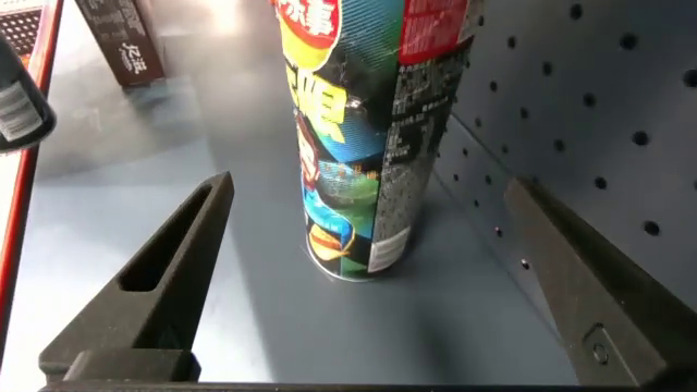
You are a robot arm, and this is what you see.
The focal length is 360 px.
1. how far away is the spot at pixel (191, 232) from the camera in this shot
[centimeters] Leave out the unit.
9.1
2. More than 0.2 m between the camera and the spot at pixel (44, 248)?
yes
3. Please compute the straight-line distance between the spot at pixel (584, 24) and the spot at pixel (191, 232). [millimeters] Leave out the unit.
166
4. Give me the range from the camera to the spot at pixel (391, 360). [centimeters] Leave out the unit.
20.5
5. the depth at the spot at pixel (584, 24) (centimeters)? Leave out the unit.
14.3
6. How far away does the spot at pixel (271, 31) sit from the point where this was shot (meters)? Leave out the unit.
0.419
